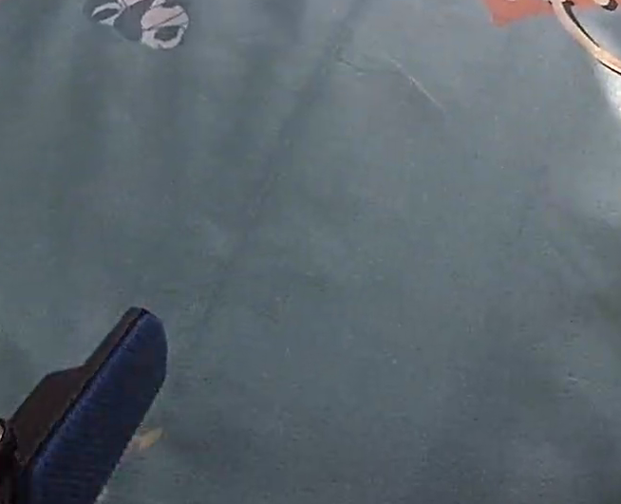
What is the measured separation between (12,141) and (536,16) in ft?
0.721

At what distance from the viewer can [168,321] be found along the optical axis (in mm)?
159

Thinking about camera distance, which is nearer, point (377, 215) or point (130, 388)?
point (130, 388)

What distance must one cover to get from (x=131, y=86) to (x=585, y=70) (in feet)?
0.588

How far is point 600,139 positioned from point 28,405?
0.196m

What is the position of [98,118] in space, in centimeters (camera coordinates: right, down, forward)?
(-7.6, -4.4, 19.3)

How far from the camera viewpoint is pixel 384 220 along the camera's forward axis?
174mm

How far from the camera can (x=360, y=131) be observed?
0.191 m

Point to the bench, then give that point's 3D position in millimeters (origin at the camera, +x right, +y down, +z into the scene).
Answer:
[304,161], at (-2, -29, 185)

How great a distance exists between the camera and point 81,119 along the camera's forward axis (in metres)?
0.192

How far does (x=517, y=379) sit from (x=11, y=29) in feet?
0.766

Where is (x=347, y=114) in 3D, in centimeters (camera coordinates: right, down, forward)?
(1.2, -4.7, 19.5)

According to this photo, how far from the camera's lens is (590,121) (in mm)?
197

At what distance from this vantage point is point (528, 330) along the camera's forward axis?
15.6 centimetres

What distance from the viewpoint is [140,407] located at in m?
0.108

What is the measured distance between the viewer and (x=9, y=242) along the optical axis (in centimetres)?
16.8

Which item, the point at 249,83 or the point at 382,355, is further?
the point at 249,83

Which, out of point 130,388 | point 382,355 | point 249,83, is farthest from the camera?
point 249,83
